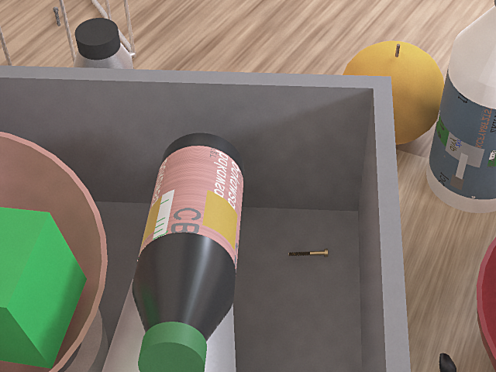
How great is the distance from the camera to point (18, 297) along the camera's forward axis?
0.382 m

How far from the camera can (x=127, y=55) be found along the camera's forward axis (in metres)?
0.605

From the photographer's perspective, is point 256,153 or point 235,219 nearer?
point 235,219

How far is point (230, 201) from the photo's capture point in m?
0.459

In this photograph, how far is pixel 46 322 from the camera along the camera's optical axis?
40.9cm

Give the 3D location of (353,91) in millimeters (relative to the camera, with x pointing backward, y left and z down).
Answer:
(-509, -64, -57)

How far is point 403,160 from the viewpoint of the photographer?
62.9cm

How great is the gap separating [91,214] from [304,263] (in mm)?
167

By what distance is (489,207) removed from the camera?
591 millimetres

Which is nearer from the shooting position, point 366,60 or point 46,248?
point 46,248

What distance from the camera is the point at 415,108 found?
591mm

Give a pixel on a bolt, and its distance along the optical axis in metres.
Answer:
[310,253], 0.567 metres

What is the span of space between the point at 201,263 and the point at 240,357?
13.6 centimetres

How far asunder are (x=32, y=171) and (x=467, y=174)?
0.284 m

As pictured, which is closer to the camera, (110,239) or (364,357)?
(364,357)

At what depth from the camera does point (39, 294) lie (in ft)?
1.314

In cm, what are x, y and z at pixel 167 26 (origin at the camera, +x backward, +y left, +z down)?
(-73.9, 7.0, -13.9)
